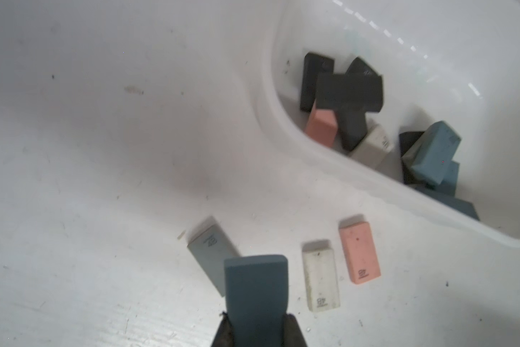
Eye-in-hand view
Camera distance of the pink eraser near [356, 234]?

In this image, the depth of the pink eraser near [356, 234] is roughly 20.1 cm.

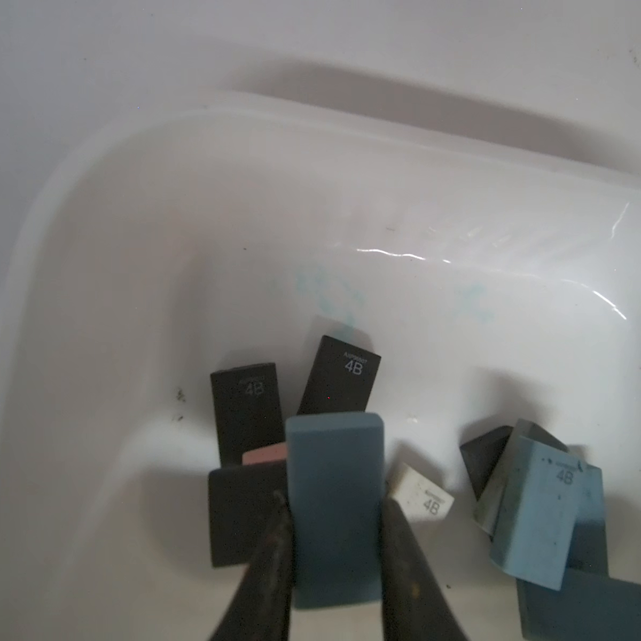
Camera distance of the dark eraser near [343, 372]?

In this image, the depth of the dark eraser near [343, 372] is roughly 14.3 cm.

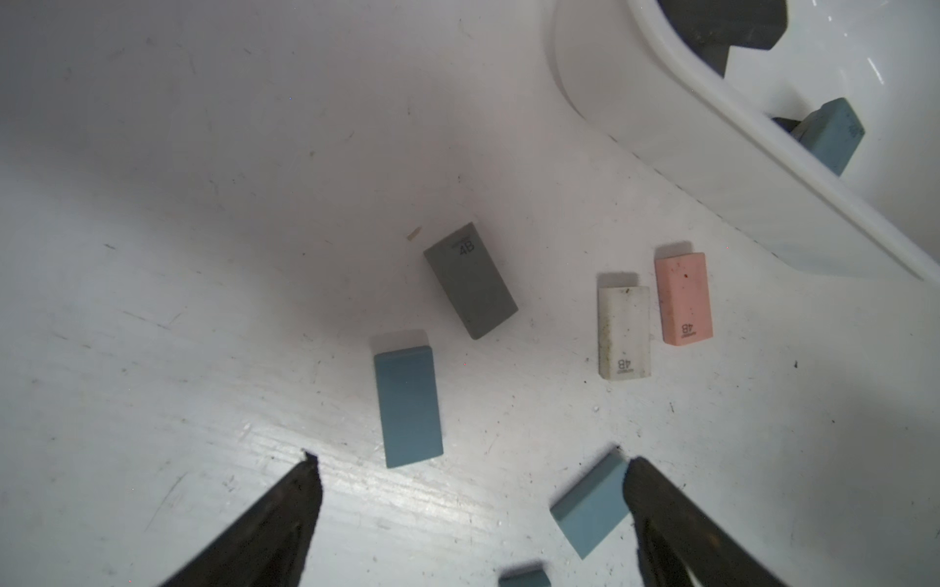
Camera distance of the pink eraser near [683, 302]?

In this image, the depth of the pink eraser near [683, 302] is roughly 17.4 cm.

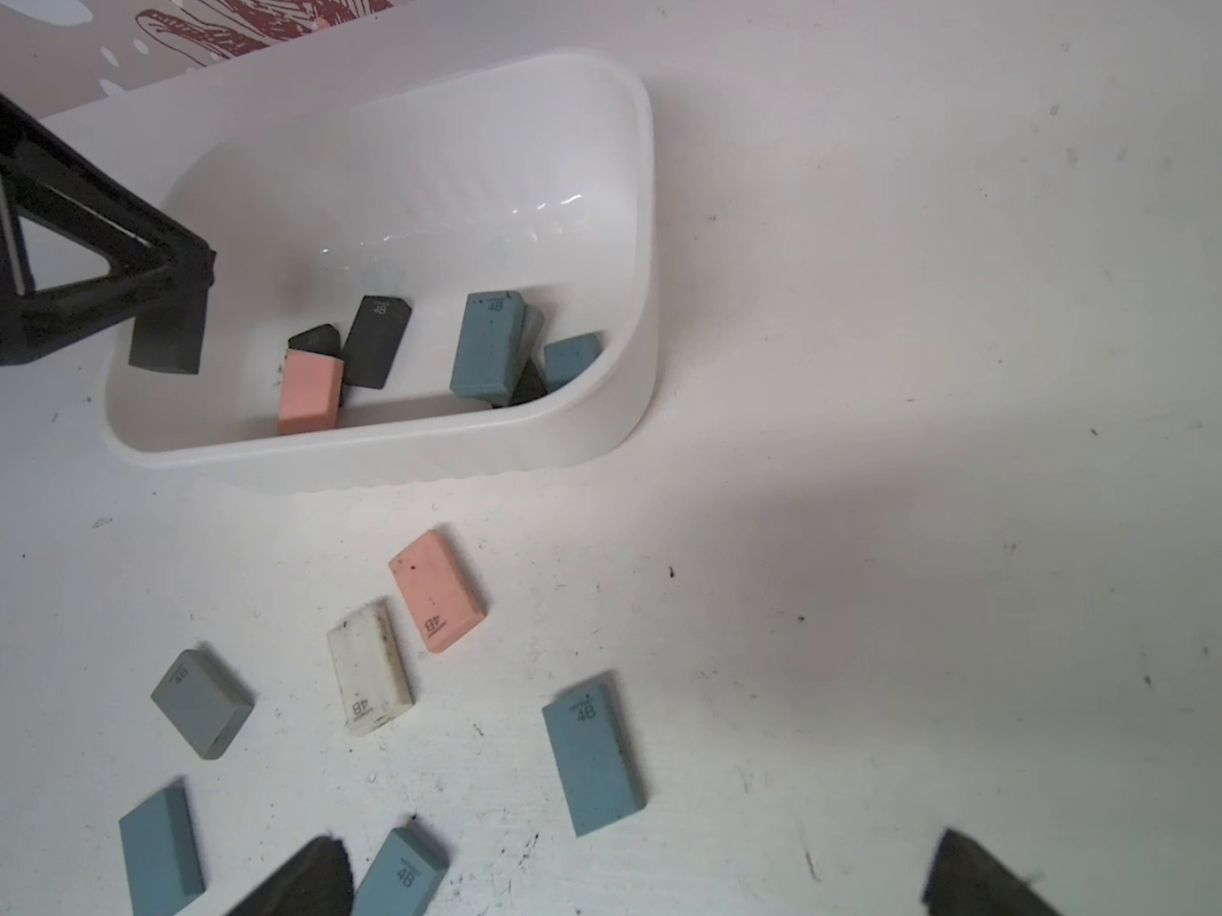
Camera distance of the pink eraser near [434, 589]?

In this image, the depth of the pink eraser near [434, 589] is roughly 25.1 cm.

